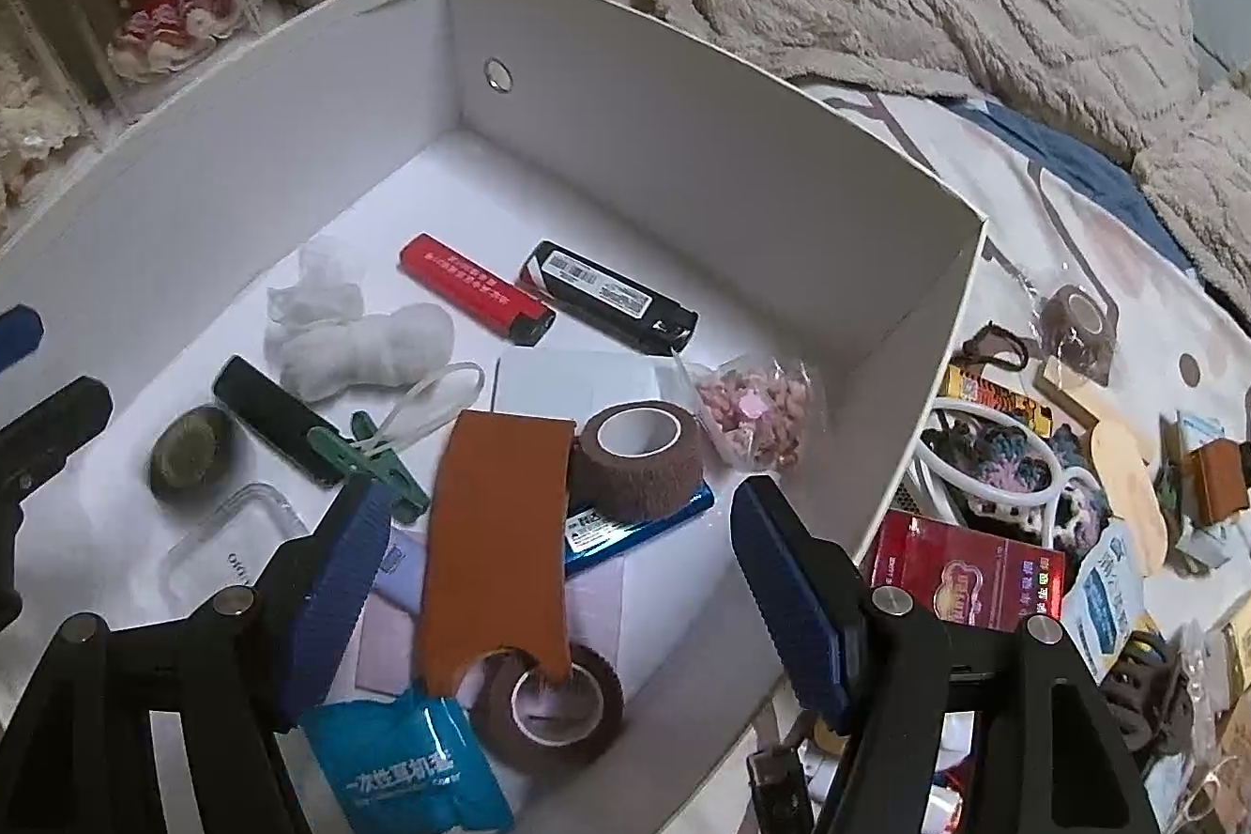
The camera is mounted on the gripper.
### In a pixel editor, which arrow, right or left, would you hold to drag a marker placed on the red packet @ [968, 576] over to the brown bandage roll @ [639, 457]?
left

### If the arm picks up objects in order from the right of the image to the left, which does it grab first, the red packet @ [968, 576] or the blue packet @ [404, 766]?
the red packet

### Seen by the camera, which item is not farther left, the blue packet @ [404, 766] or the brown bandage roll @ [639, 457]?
the brown bandage roll

